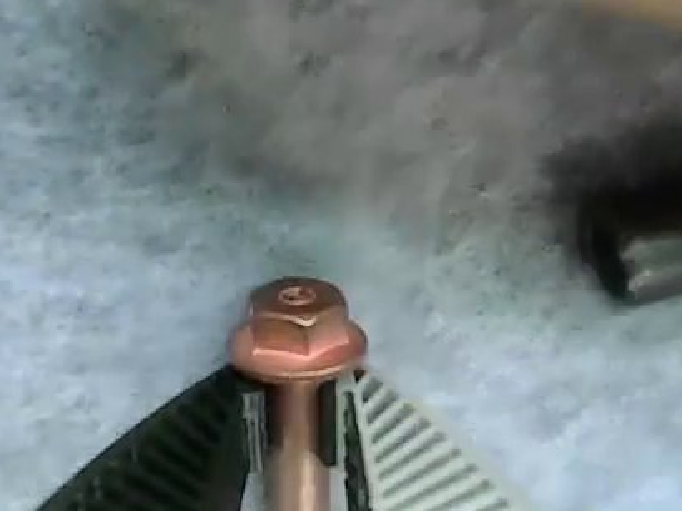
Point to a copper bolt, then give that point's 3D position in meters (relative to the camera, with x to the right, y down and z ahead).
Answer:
(295,337), at (-0.006, 0.012, 0.106)

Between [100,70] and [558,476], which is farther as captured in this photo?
[558,476]

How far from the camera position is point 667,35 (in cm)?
11.1

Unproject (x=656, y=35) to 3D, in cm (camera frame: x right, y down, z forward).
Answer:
(4.6, -3.2, 11.1)

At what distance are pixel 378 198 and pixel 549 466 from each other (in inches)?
2.21

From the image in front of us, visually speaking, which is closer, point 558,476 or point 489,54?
point 489,54

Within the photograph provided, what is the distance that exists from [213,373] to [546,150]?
61 mm

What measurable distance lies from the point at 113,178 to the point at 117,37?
19mm

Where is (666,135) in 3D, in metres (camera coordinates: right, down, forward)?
(0.049, -0.018, 0.115)

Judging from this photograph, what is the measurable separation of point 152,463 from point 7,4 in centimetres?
6.4

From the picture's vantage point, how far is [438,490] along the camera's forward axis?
9.3 cm

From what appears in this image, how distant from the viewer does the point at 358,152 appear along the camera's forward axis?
0.362ft

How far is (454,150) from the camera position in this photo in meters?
0.112

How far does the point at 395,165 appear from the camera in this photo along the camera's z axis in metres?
0.112

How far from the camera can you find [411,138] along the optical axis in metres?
0.111

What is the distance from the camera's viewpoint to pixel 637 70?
4.41 inches

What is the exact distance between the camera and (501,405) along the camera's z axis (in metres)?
0.125
